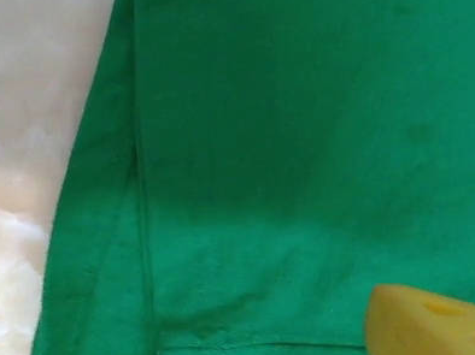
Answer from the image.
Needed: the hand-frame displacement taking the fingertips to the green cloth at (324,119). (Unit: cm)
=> 4.8 cm right, 1.0 cm up, 6.8 cm forward
